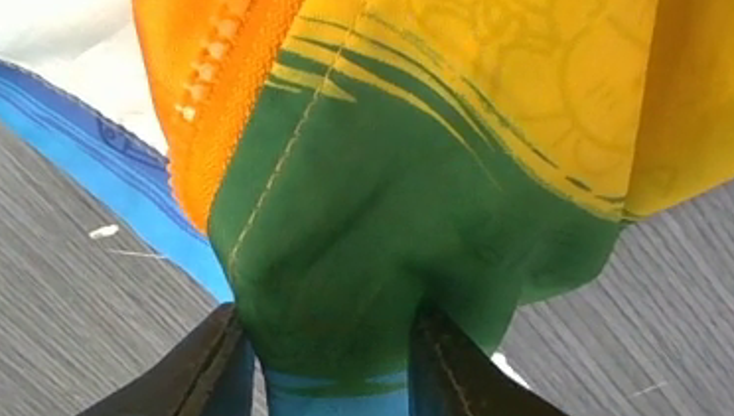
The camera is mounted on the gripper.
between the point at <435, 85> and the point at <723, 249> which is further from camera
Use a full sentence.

When the point at <435, 85> and the point at <723, 249> are compared by camera distance, the farther is the point at <723, 249>.

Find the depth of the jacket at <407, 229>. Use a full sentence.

The estimated depth of the jacket at <407, 229> from the camera is 12 cm.

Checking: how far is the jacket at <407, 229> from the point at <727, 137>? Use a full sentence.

The 3D distance between the jacket at <407, 229> and the point at <727, 137> comes to 4 cm.

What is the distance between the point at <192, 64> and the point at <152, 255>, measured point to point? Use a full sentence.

As the crow flies, the point at <192, 64> to the point at <152, 255> is 10 cm.

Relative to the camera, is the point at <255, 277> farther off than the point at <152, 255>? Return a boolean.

False

